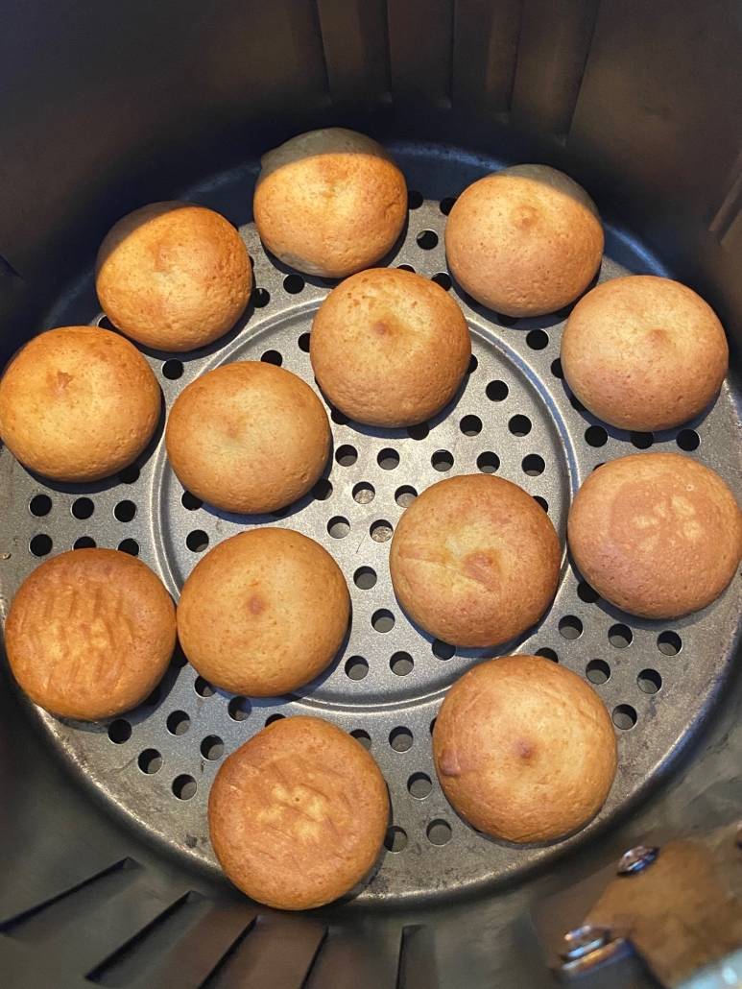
(1) Let's figure out how wide the round baked bun @ (298, 814) is.
A: 0.049 m
B: 0.100 m
Solution: A
(2) Say the depth of the round baked bun @ (298, 814).
A: 0.232 m
B: 0.474 m
Solution: A
